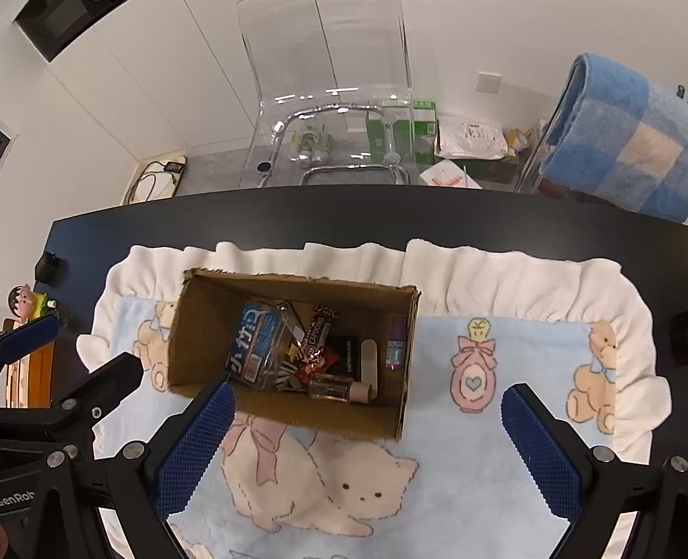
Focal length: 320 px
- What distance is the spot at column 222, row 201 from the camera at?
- 46.8 cm
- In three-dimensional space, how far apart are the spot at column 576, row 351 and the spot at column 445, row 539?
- 25.3 cm
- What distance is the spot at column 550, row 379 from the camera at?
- 28.1 cm
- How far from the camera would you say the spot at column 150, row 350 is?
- 39.4 cm
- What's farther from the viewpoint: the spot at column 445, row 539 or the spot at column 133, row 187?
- The spot at column 133, row 187
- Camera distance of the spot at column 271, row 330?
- 32.6 cm
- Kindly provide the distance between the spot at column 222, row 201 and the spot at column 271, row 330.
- 25.2 cm
